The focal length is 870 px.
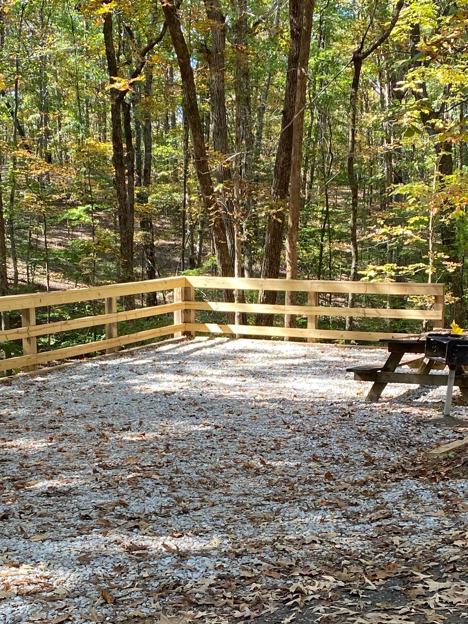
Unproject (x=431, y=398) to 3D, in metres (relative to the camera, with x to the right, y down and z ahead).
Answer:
(2.27, 1.00, 10.01)

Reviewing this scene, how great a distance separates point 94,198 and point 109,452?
789 inches

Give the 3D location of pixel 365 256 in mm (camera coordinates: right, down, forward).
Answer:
(4036, -1637, 27108)

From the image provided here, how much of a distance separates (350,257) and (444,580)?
23335 millimetres

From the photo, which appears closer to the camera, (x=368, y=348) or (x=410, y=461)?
(x=410, y=461)

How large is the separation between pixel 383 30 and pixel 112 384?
41.4 feet

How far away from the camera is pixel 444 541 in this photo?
5.04m

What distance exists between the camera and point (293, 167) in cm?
1385

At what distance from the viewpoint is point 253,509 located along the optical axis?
595 centimetres

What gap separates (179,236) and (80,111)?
250 inches

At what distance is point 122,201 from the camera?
16787 millimetres

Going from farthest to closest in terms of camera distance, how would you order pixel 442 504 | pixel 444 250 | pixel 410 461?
pixel 444 250 > pixel 410 461 > pixel 442 504

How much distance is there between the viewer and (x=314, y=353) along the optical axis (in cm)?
1330

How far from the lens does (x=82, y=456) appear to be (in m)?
7.46

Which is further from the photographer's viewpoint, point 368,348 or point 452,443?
point 368,348

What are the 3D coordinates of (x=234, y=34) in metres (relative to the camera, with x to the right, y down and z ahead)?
(0.00, -6.50, 21.60)

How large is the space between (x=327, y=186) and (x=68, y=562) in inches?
865

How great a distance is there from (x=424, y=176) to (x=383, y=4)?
7.30 metres

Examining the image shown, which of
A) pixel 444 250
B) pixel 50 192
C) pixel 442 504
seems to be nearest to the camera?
pixel 442 504

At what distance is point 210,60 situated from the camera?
15.5 m

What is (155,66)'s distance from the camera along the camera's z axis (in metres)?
19.2

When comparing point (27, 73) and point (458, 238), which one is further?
point (27, 73)

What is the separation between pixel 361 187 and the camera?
2896 cm
